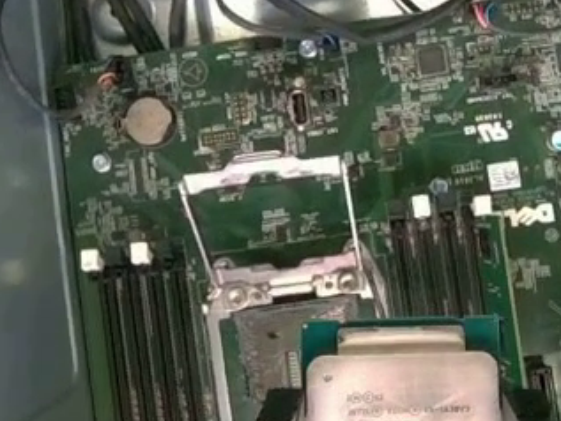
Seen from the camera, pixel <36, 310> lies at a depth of 28 cm.
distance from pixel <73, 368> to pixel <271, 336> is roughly 8 cm
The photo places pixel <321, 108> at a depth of 30 cm.
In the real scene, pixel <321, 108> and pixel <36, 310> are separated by 14 cm, point to point.
